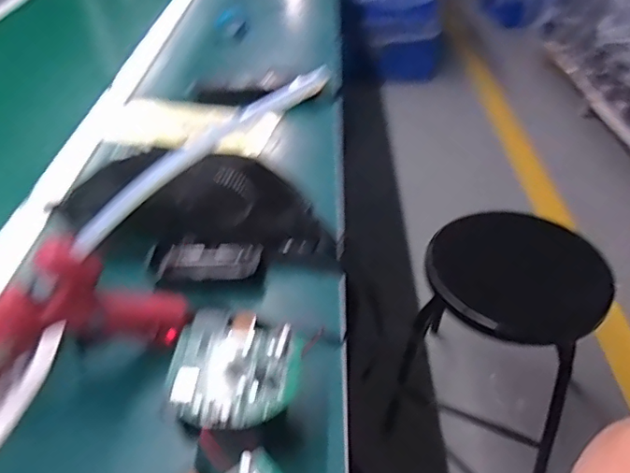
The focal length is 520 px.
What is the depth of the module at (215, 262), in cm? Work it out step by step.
Opposite edges: (160, 261), (260, 261)
Actual size ≈ 10.3 cm
Size in the image = 260 - 160 = 100 px
Distance = focal length * actual size / size in the image = 520 * 10.3 / 100 = 53.6 cm
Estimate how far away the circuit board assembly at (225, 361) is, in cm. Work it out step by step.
Opposite edges: (169, 368), (300, 368)
Actual size ≈ 9.5 cm
Size in the image = 300 - 169 = 131 px
Distance = focal length * actual size / size in the image = 520 * 9.5 / 131 = 37.7 cm
